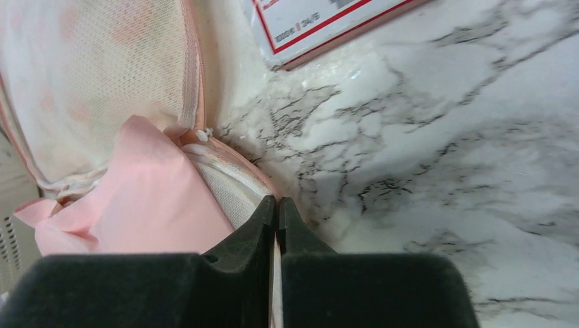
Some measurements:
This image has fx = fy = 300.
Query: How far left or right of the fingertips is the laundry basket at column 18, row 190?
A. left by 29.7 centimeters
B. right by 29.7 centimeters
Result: A.
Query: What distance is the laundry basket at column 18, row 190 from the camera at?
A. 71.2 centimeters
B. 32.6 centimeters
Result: B.
